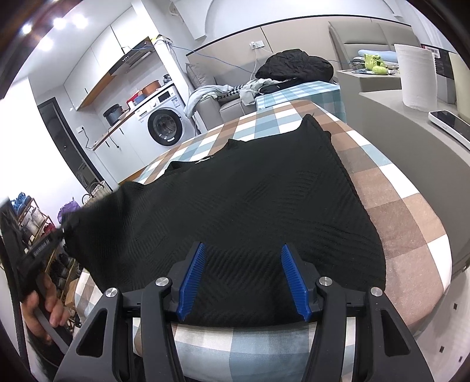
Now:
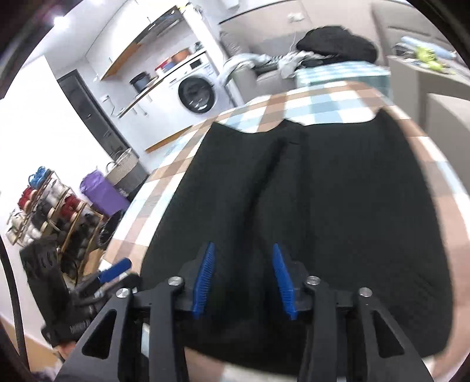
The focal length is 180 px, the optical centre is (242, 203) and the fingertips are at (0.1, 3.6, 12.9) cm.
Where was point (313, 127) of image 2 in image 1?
[251, 143]
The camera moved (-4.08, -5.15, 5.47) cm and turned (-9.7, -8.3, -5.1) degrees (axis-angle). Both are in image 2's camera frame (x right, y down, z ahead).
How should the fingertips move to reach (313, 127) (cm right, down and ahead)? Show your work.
Match in image 1: (251, 143)
Lens distortion: too large to triangulate
Depth by eye ~ 27.4 cm
Right of the camera ~ 12.4 cm
Down from the camera ~ -13.1 cm
From the fingertips = (right, down, depth) - fingertips = (12.4, -13.1, 27.4) - (0.1, 3.6, 12.9) = (12.3, -16.7, 14.5) cm
Between the fingers? no
